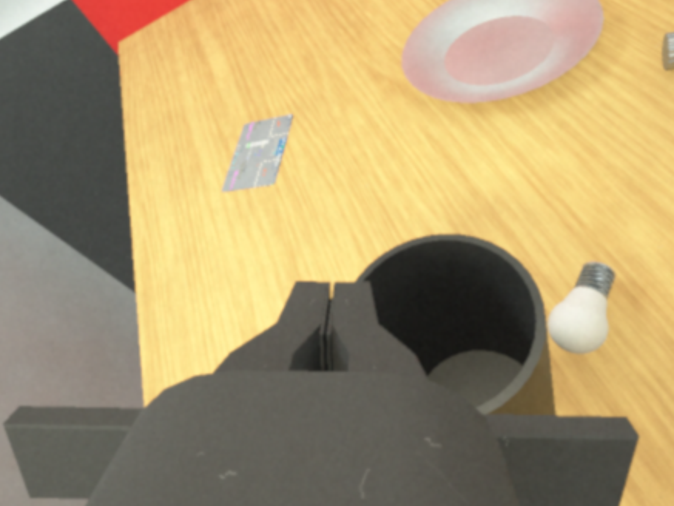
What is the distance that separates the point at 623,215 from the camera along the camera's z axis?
0.291 meters

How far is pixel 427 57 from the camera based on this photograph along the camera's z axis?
422mm

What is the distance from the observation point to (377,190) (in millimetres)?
375

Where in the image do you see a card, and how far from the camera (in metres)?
[258, 155], 0.451 metres

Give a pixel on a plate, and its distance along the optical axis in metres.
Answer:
(502, 39), 0.411 metres

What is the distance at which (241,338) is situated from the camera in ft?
1.133

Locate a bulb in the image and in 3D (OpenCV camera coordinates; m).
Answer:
(583, 310), at (0.120, 0.028, 0.243)

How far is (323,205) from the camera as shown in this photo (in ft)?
1.268

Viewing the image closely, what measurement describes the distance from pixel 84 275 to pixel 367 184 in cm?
77.4

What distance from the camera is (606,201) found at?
0.300 metres

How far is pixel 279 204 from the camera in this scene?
0.406 m

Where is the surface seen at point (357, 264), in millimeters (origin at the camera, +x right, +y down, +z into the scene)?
(14, 8, 344)

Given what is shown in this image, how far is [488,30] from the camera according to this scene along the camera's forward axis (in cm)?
42.4

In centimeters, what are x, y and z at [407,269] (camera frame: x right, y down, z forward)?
(2.9, 0.7, 20.7)

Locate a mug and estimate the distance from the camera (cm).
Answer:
[468, 320], 24.5 cm
